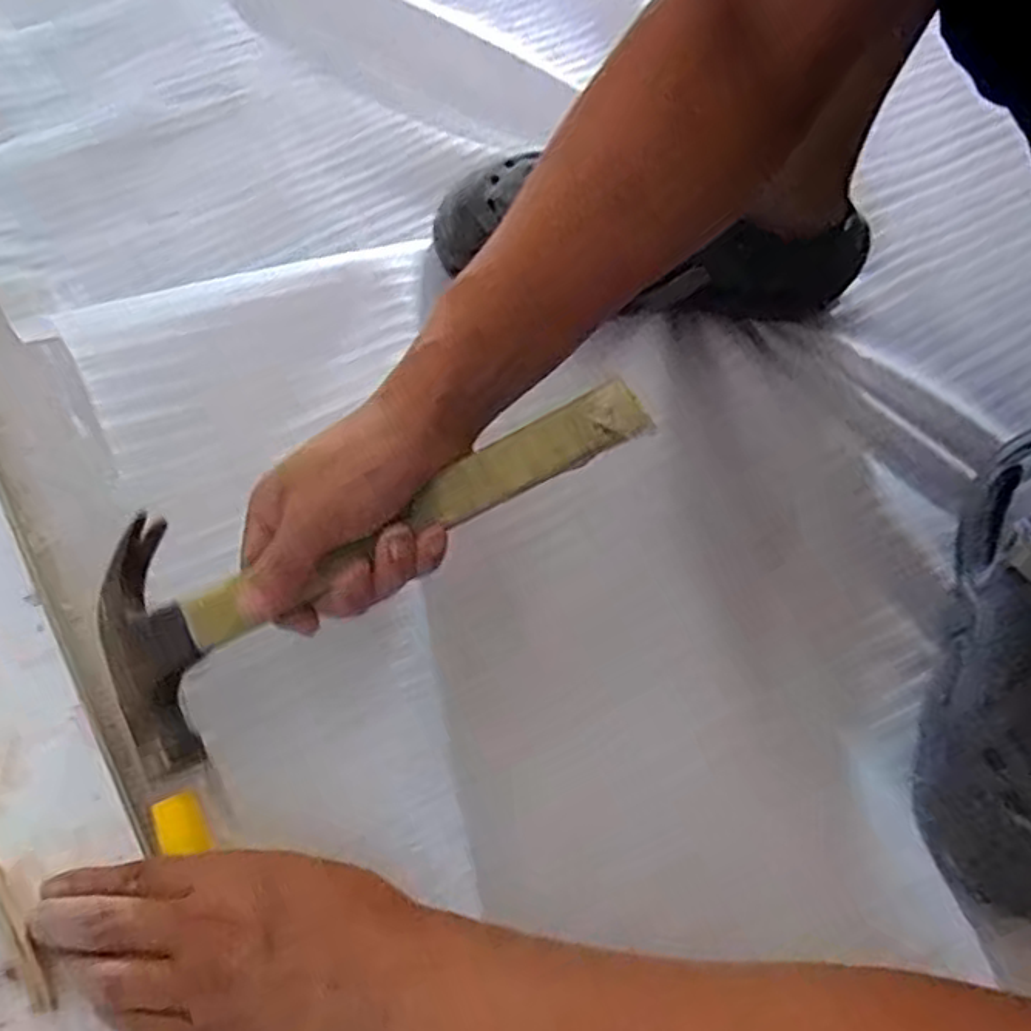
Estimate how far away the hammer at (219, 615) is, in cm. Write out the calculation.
Edges: (135, 751), (624, 383)
Physical span across the line of sight: about 30.1 cm
Span in pixels = sqrt((624 - 135)^2 + (751 - 383)^2) = 612 px
Focal length: about 860 px
Distance from the camera = focal length * physical span / span in pixels = 860 * 30.1 / 612 = 42.3 cm
